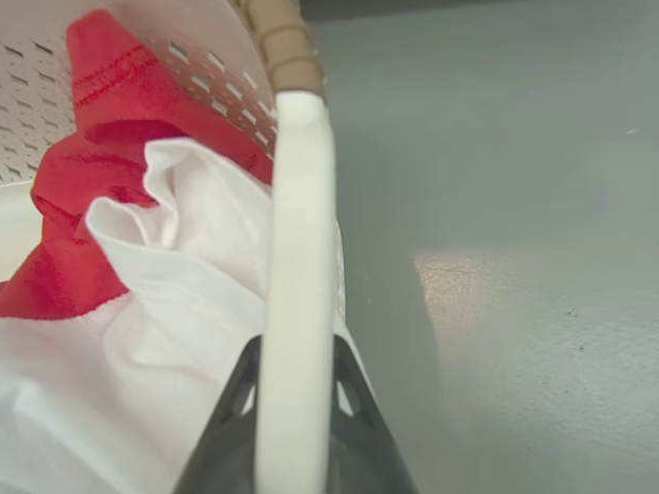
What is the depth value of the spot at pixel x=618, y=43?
The picture puts the spot at pixel x=618, y=43 at a depth of 0.234 meters.
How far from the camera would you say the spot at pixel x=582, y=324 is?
The depth at the spot at pixel x=582, y=324 is 0.212 meters.
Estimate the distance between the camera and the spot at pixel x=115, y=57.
The camera's distance to the spot at pixel x=115, y=57 comes out to 0.183 meters.
